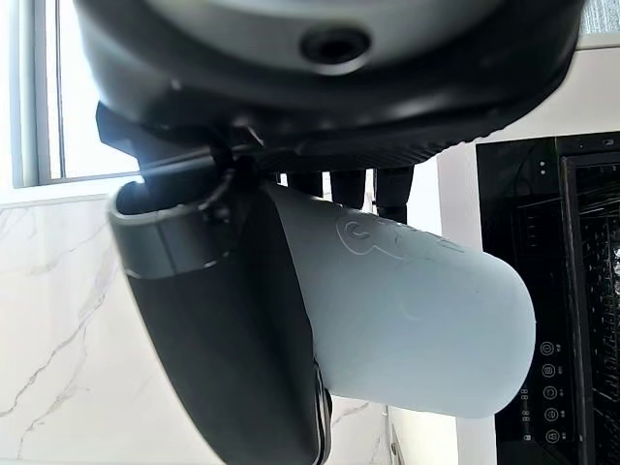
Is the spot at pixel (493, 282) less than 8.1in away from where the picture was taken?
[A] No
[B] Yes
B

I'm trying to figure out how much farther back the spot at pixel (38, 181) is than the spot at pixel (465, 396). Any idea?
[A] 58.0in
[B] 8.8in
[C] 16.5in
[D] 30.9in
D

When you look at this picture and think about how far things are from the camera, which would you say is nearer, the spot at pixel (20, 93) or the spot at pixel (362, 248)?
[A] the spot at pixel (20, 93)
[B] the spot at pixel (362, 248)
B

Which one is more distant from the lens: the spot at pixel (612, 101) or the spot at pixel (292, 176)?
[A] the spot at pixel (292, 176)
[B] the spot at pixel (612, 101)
B

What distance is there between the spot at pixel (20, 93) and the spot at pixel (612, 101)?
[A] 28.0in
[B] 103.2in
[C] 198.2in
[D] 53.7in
D

